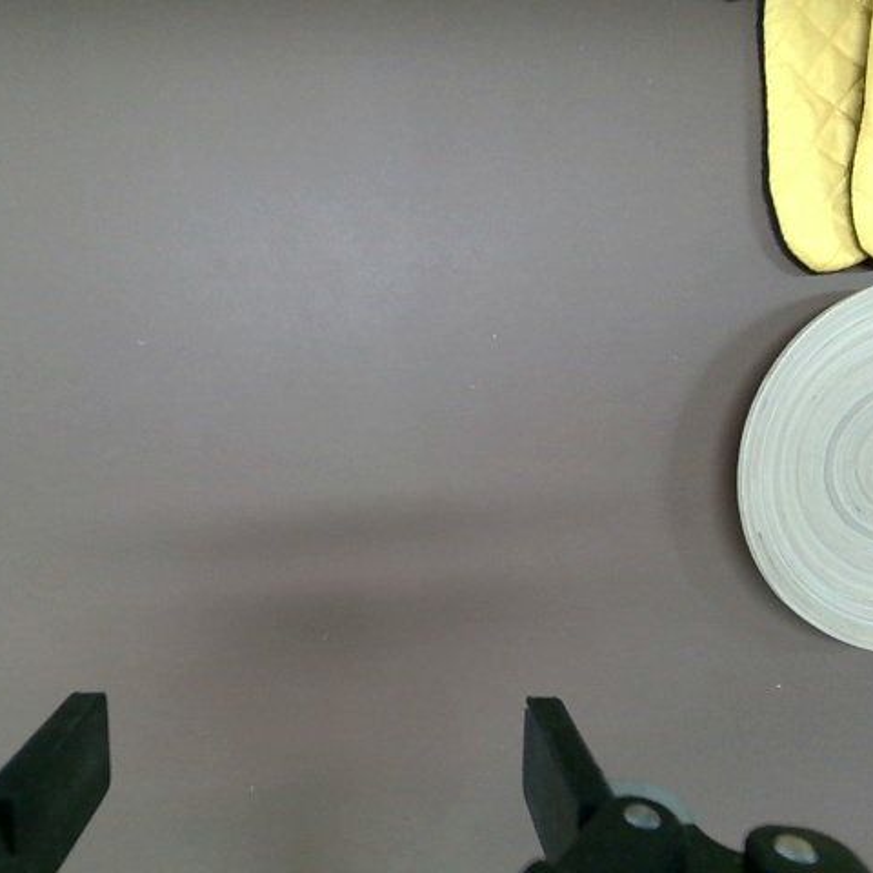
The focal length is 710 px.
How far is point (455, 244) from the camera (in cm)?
54.6
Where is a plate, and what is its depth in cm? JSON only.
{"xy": [841, 437], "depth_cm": 55.3}
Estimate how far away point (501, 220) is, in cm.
54.4
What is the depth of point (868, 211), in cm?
51.7
